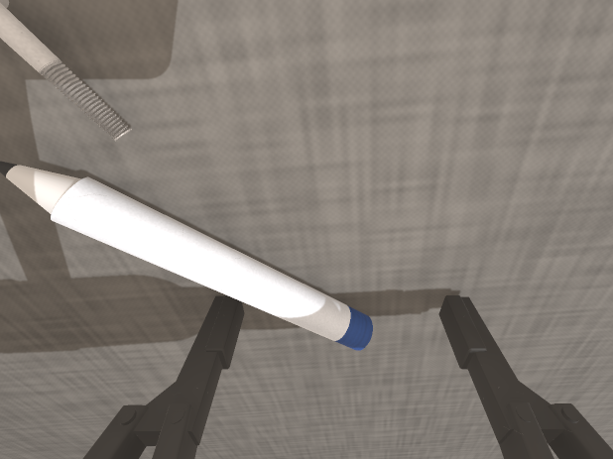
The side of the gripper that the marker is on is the left.
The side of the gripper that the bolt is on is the left.
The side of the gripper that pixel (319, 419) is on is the left.
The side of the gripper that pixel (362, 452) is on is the right.
